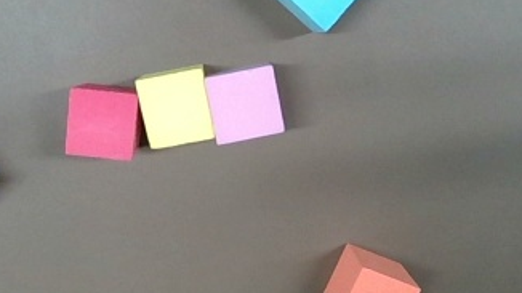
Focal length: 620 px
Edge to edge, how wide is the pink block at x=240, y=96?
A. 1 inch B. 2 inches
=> B. 2 inches
